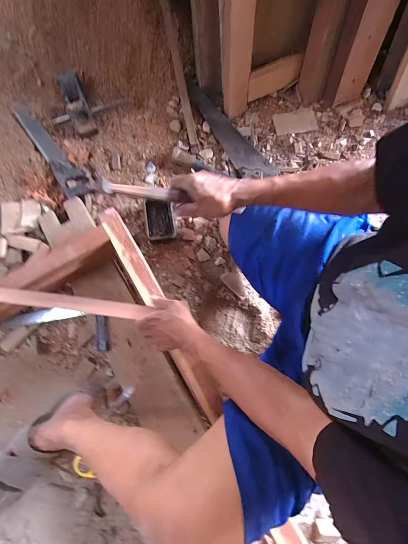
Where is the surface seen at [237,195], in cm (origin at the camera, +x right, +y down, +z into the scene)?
(5.6, -13.0, 45.3)

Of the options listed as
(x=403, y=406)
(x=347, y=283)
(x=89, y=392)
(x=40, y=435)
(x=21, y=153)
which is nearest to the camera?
(x=403, y=406)

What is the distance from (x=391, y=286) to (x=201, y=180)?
32.7 cm

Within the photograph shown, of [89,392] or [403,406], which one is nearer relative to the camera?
[403,406]

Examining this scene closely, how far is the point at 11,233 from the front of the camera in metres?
0.76

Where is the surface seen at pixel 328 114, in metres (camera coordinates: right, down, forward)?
(0.404, -0.508, 0.865)

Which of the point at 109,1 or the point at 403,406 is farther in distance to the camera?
the point at 109,1

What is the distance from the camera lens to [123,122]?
84.8 cm

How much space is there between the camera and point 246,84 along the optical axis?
0.84 metres

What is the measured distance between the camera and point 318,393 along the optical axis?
31.1 centimetres

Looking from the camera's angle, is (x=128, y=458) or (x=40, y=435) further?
(x=40, y=435)

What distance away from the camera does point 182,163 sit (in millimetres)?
817

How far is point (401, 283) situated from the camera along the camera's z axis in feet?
0.79

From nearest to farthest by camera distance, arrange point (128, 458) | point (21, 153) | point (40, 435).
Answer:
point (128, 458) → point (40, 435) → point (21, 153)

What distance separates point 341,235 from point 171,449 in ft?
1.65

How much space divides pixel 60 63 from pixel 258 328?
1.03 meters

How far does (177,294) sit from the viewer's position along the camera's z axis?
2.514 ft

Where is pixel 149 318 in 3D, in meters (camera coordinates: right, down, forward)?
(-0.112, 0.096, 0.549)

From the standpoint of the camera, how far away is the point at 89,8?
0.82 meters

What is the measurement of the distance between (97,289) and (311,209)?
1.759 ft

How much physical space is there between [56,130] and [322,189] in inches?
32.33

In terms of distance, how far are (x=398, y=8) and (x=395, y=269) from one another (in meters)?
0.91

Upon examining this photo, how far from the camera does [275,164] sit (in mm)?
851
